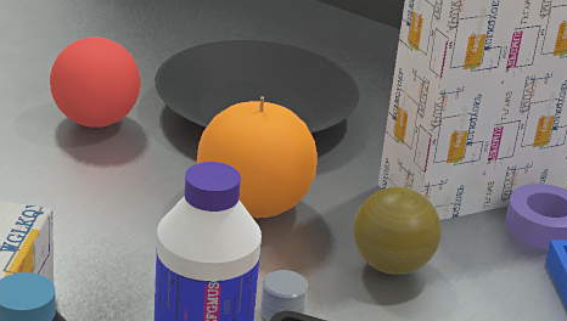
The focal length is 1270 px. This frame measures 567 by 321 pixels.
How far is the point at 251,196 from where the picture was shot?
83.5cm

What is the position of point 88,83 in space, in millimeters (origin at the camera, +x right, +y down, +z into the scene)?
(-140, -55, 918)

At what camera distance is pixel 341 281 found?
818 mm

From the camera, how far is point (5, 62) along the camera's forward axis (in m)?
1.038

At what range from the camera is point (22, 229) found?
73.5cm

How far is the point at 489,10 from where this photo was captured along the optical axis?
811 mm

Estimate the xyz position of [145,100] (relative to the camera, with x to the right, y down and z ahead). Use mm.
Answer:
(-109, -47, 1003)

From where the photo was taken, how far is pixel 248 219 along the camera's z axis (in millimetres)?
699

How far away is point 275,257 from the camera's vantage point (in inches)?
32.89

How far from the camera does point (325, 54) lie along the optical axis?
1.101 m

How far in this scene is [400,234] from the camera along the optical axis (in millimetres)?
795
